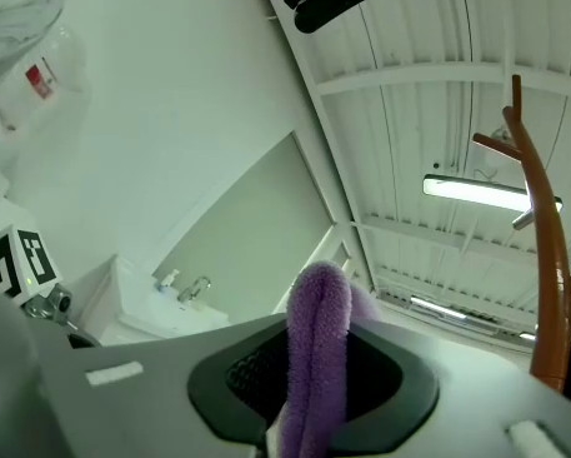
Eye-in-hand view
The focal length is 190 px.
Estimate the extra distance from the camera to the point at x=332, y=225 compared with the point at x=233, y=79. (Unit: cm) Roughly is fine.
Answer:
154
Checking: how far is the point at x=281, y=145 from the point at x=460, y=245? (Unit: cm) Roughly is fine.
Answer:
230
depth of the point at x=460, y=245
(Unit: cm) Roughly is fine.
Answer:
163
In this picture, how far from the camera is the point at x=281, y=145? (Unit: cm) Roughly is fine.
Answer:
178
Guess how far the point at x=390, y=267 is from the lens. (Unit: cm) Roughly is fine.
Answer:
332
